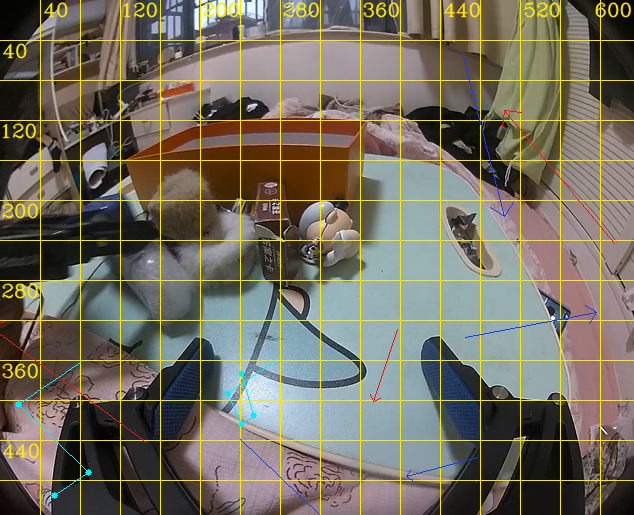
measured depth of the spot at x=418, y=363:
0.127m.
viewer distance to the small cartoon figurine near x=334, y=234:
0.169m.
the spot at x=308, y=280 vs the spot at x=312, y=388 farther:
The spot at x=308, y=280.
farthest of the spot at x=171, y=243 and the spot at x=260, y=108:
The spot at x=260, y=108.
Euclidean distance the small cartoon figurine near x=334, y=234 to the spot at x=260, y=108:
1.453m.
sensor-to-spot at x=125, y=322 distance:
0.142m.
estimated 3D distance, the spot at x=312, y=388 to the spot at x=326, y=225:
0.106m.
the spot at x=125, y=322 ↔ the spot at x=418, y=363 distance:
0.209m.
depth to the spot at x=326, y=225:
0.171m.
